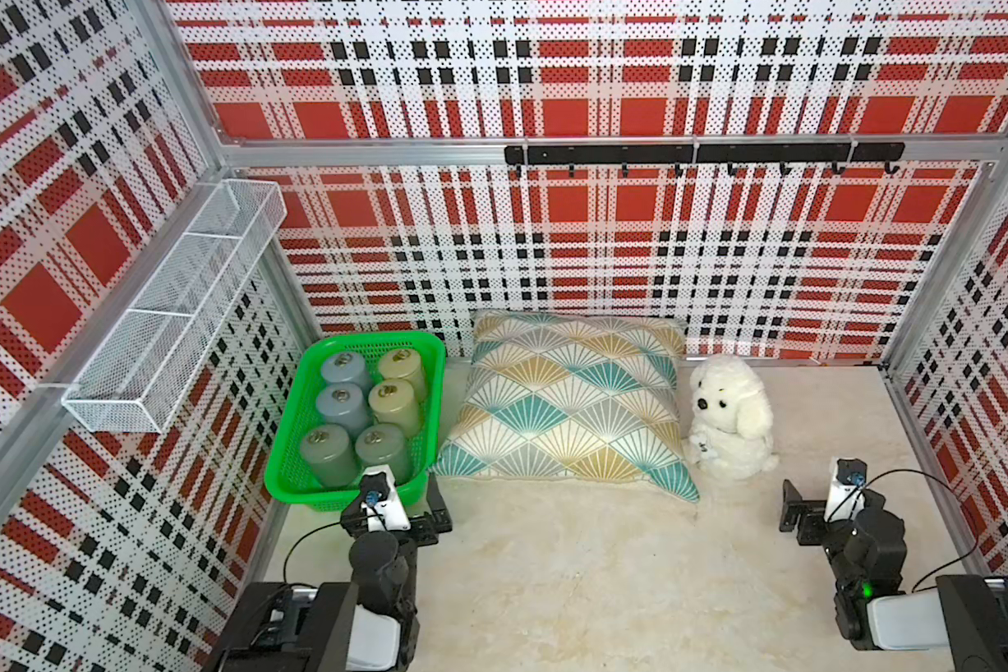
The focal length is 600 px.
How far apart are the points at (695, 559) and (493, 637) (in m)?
0.338
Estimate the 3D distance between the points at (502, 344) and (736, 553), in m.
0.530
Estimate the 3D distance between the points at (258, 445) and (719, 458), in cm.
79.7
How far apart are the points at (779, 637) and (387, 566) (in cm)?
56.6
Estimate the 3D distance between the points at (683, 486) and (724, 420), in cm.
12.2
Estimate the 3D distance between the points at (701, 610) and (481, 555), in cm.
34.9
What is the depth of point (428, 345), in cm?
117.9
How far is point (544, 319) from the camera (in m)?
1.107
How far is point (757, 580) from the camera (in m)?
0.946
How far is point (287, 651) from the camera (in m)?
0.521
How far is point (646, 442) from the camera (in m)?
0.935
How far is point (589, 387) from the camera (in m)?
0.972
